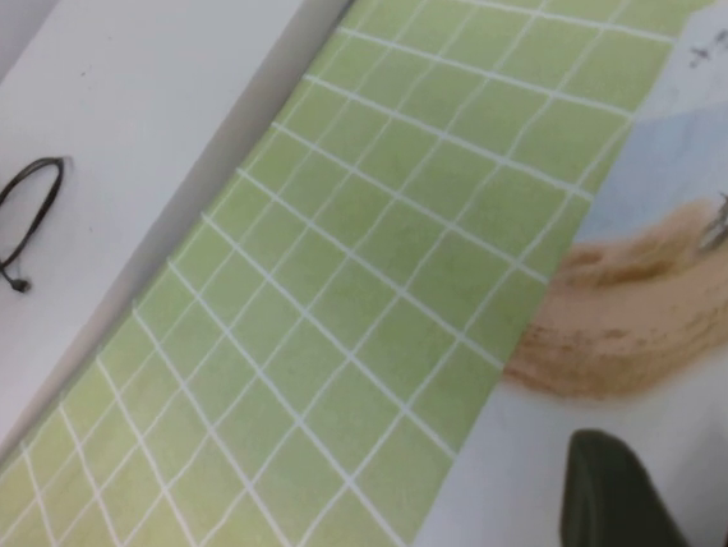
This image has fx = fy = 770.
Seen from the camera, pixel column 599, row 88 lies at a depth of 36.5 cm.
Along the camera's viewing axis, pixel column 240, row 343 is 44.2 cm out.
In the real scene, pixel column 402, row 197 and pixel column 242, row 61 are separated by 28.9 cm, point to point.
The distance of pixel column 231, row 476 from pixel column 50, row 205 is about 46.7 cm.
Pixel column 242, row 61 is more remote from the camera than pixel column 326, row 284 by 22.2 cm.
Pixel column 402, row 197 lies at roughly 41.6 cm from the camera.
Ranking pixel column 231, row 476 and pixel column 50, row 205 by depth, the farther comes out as pixel column 50, row 205.
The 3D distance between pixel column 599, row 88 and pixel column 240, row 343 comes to 23.3 cm.
